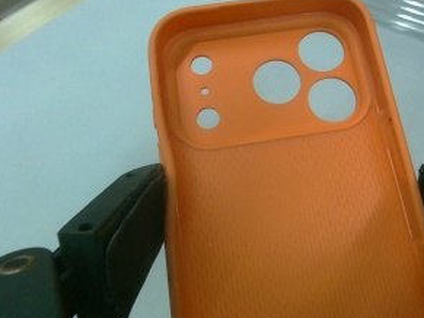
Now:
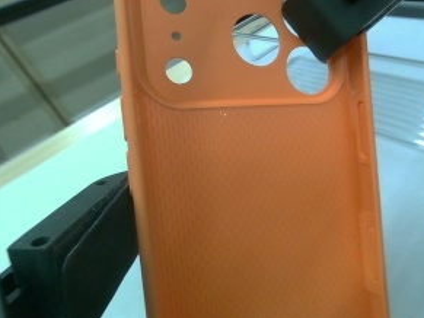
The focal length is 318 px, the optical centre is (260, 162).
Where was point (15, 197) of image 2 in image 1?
out of view
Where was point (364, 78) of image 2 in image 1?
moved
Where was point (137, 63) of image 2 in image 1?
moved
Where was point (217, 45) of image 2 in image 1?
moved
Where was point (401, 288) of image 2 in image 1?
hidden
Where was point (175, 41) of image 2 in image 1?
moved
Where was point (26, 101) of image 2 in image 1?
out of view
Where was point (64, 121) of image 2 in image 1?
out of view
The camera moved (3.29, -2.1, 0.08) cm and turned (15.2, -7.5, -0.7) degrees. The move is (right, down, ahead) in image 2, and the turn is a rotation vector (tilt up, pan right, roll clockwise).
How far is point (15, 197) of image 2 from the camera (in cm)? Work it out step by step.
In image 1: out of view, so can't triangulate
Depth ≈ 31.2 cm
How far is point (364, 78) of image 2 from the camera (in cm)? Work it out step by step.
In image 1: it moved, so can't triangulate
Depth ≈ 10.1 cm
